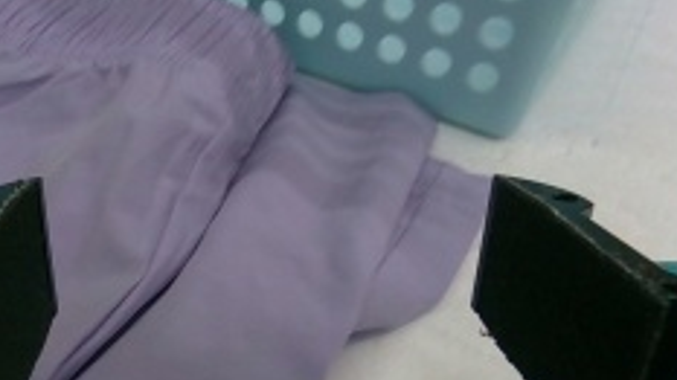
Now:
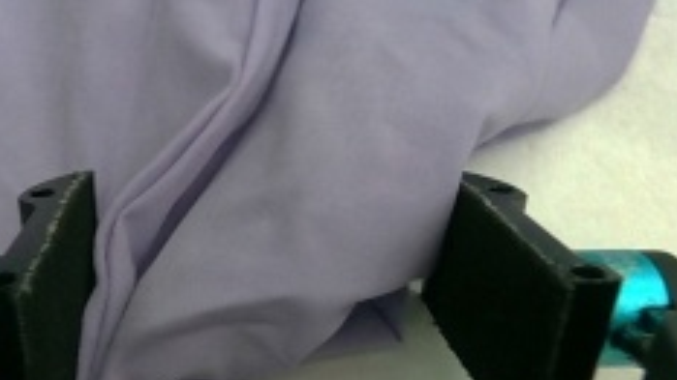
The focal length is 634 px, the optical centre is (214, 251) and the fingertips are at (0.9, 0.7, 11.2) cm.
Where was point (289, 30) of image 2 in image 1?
[194, 243]
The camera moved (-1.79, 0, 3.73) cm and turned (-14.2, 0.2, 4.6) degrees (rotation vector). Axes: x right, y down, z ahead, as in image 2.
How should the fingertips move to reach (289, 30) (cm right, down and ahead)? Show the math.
Match in image 1: (194, 243)
Lens distortion: small
Without the rotation = (194, 243) rotated by (14.2, -0.2, -4.6) degrees = (184, 84)
Parallax in x = 184 - 289 = -105 px
Pixels from centre = 184 - 214 = -30 px
Depth = (focal length · move right - pixels from centre · move ahead) / parallax = (634 · (-1.79) - (-30) · 3.73) / (-105) = (-1134.86 - (-111.9)) / (-105) = -1022.96 / (-105) = 9.7 cm
Right of the camera = (x - centre x) · depth / focal length = (289 - 214) · 9.7 / 634 = 1.1 cm
Down from the camera = (y - centre y) · depth / focal length = (30 - 251) · 9.7 / 634 = -3.4 cm
Offset = (right, down, depth) - fingertips = (1.1, -3.4, 9.7) - (0.9, 0.7, 11.2) = (0.2, -4.1, -1.5) cm
Would the fingertips close on that exact spot? no
